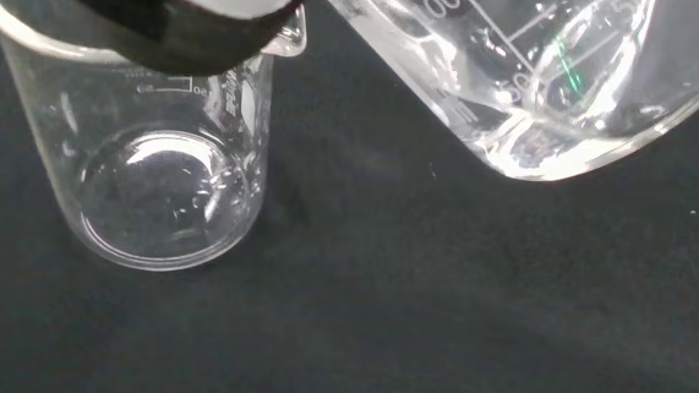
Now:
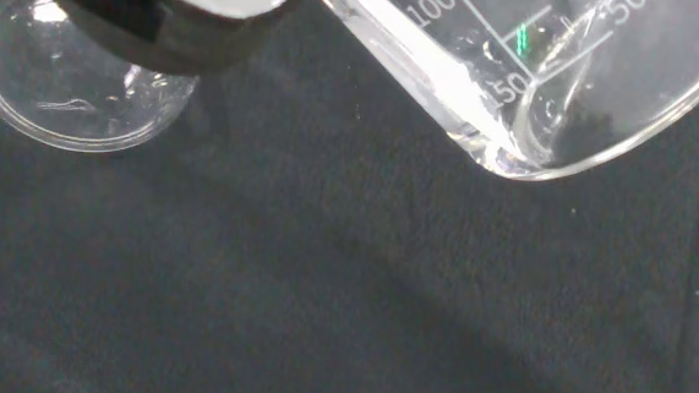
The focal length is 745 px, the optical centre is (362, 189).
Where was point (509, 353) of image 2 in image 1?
[654, 377]
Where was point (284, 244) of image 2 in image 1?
[381, 312]
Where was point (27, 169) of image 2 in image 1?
[131, 295]
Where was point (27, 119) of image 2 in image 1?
[125, 252]
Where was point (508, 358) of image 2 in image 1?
[654, 383]
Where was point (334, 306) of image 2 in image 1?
[445, 364]
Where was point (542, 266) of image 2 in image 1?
[671, 277]
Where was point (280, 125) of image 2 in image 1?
[357, 200]
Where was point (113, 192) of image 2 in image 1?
[210, 298]
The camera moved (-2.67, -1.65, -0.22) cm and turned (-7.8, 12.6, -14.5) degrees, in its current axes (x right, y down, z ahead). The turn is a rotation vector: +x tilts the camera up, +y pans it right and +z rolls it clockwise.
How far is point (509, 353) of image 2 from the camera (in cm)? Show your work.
In image 1: (654, 377)
Lens distortion: small
With the camera's turn undone = (654, 377) rotated by (7.8, -12.6, 14.5) degrees = (435, 308)
Parallax in x = 435 - 509 = -74 px
Pixels from centre = 435 - 362 = 73 px
Depth = (focal length · move right - pixels from centre · move ahead) / parallax = (745 · (-2.67) - 73 · (-0.22)) / (-74) = (-1989.15 - (-16.06)) / (-74) = -1973.09 / (-74) = 26.7 cm
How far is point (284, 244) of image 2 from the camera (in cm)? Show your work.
In image 1: (381, 312)
Lens distortion: small
With the camera's turn undone = (381, 312) rotated by (7.8, -12.6, 14.5) degrees = (198, 192)
Parallax in x = 198 - 284 = -86 px
Pixels from centre = 198 - 362 = -164 px
Depth = (focal length · move right - pixels from centre · move ahead) / parallax = (745 · (-2.67) - (-164) · (-0.22)) / (-86) = (-1989.15 - 36.08) / (-86) = -2025.23 / (-86) = 23.5 cm
